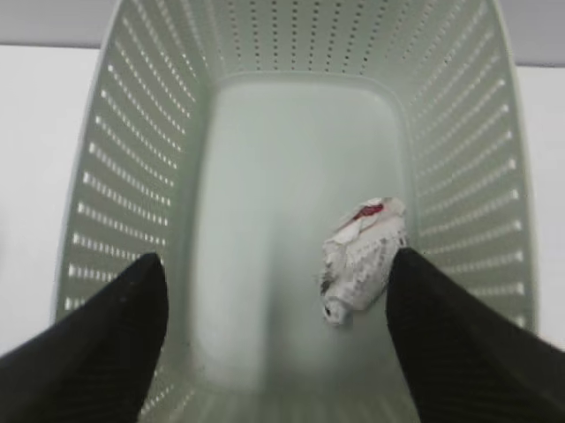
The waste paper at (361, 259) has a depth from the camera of 22 centimeters.
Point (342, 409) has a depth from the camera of 20 centimeters.
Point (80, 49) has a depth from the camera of 26 centimeters.
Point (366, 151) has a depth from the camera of 24 centimeters.
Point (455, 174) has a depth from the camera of 20 centimeters.
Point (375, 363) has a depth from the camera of 21 centimeters.
